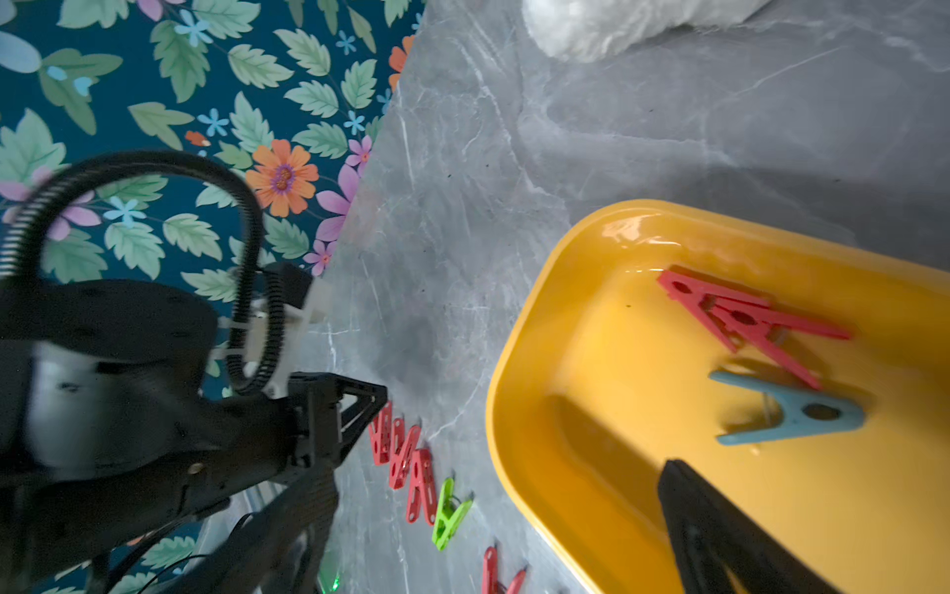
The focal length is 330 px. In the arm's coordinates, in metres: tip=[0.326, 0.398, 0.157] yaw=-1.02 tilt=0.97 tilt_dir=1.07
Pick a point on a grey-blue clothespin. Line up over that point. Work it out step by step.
Grey-blue clothespin: pixel (816, 413)
Spot straight below the gripper: (628, 446)
Gap right in the picture ≈ 0.087 m
Gap up in the picture ≈ 0.018 m
Picture right, in the arm's axes = (cos(yaw), sin(yaw)) = (cos(-1.02), sin(-1.02)) = (0.523, -0.852)
Picture up, in the arm's axes = (-sin(yaw), cos(yaw)) = (0.852, 0.523)
Move = gap right × picture right + gap up × picture up = 0.087 × (0.523, -0.852) + 0.018 × (0.852, 0.523) = (0.061, -0.065) m
New position = tip + move = (0.326, 0.398) + (0.061, -0.065) = (0.387, 0.333) m
Length of the move = √(0.061² + (-0.065)²) = 0.089 m
Lined up before the move (within 0.02 m)? 0.089 ≥ 0.02, so no
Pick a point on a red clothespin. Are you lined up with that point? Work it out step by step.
Red clothespin: pixel (490, 568)
Spot straight below the gripper: (628, 446)
Gap right in the picture ≈ -0.105 m
Gap up in the picture ≈ -0.080 m
Picture right, in the arm's axes = (cos(yaw), sin(yaw)) = (cos(-1.02), sin(-1.02)) = (0.523, -0.852)
Picture up, in the arm's axes = (-sin(yaw), cos(yaw)) = (0.852, 0.523)
Move = gap right × picture right + gap up × picture up = -0.105 × (0.523, -0.852) + (-0.080) × (0.852, 0.523) = (-0.123, 0.048) m
New position = tip + move = (0.326, 0.398) + (-0.123, 0.048) = (0.203, 0.446) m
Length of the move = √((-0.123)² + 0.048²) = 0.132 m
Lined up (within 0.02 m)? 0.132 ≥ 0.02, so no
